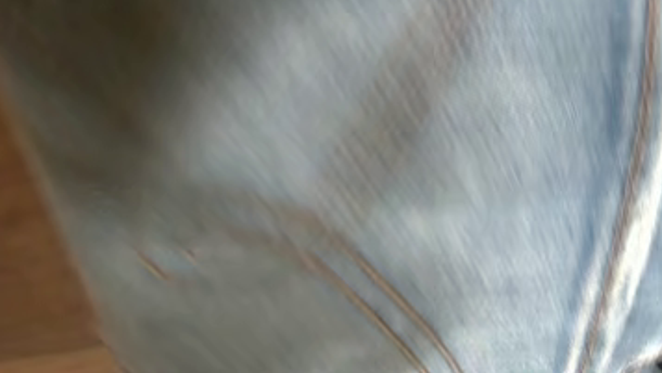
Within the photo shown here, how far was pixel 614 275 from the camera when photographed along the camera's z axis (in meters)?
0.192

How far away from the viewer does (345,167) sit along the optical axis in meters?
0.167

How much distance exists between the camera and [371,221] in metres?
0.174

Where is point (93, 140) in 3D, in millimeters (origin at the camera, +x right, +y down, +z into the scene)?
(-56, -11, 158)

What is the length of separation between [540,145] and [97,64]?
11.8 centimetres

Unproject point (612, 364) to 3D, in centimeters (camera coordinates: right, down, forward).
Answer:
(10.5, 6.6, 20.7)

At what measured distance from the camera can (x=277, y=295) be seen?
17.9 centimetres

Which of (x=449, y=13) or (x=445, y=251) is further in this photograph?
(x=445, y=251)

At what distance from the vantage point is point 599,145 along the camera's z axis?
0.574ft

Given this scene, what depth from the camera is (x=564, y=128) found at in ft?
0.564

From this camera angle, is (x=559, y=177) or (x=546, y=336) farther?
(x=546, y=336)

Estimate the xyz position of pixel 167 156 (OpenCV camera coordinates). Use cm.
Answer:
(-3.9, -0.7, 16.0)

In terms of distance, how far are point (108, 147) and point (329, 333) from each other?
0.263 ft

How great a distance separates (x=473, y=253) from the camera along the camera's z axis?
0.183 metres

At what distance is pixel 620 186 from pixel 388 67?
85mm

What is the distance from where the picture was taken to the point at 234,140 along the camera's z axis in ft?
0.525

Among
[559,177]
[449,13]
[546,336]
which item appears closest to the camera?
[449,13]

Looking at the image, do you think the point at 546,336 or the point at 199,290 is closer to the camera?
the point at 199,290

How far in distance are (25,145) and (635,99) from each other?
0.164 meters

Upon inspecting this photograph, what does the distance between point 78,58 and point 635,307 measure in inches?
7.29

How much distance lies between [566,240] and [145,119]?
128 mm

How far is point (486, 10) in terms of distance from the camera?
0.158 m

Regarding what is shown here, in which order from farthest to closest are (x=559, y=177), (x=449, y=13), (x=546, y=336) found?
(x=546, y=336)
(x=559, y=177)
(x=449, y=13)
